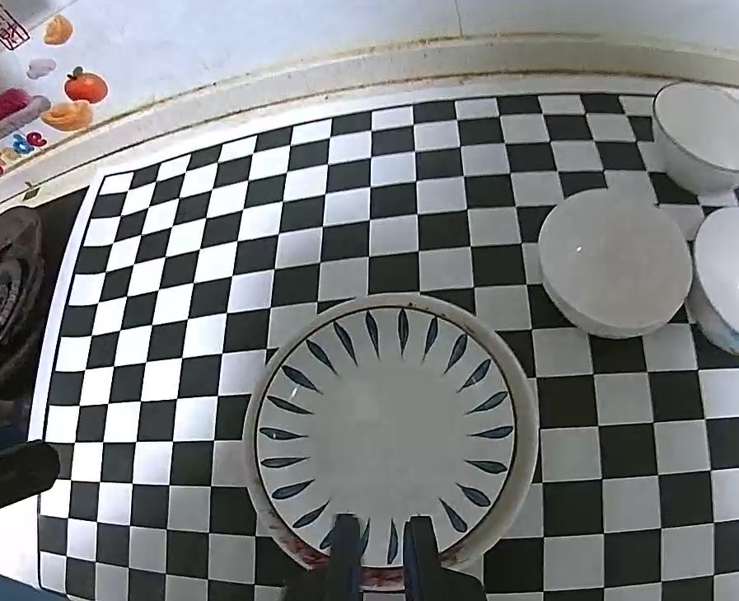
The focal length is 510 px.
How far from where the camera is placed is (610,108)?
448mm

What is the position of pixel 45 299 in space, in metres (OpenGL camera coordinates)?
(-0.375, 0.019, -0.509)

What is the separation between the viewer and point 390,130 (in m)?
0.491

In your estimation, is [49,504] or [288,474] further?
[49,504]

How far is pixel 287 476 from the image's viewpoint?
1.084ft

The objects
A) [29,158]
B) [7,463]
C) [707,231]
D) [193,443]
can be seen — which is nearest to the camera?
[7,463]

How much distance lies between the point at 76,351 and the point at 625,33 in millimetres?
661

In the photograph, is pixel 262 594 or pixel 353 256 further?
pixel 353 256

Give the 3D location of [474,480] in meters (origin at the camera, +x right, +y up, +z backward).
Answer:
(0.067, -0.112, -0.302)

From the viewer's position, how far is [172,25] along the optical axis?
46.1 cm

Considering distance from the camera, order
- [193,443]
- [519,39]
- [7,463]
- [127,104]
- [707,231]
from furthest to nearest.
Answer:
[127,104] > [519,39] > [193,443] > [707,231] > [7,463]

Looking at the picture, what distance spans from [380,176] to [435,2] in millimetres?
192

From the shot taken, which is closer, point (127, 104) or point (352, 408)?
point (352, 408)

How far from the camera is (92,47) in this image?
1.540 ft

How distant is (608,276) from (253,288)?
292mm

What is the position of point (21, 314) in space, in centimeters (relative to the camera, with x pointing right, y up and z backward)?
(-40.7, 0.4, -50.0)

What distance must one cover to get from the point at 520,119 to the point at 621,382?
0.271 m

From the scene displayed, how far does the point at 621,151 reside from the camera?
0.422m

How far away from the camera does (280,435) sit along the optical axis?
0.344m

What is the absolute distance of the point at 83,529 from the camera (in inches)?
15.17

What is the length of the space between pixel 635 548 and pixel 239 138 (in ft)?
1.788

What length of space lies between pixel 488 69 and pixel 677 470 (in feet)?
1.394

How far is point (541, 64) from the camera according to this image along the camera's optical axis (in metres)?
0.480
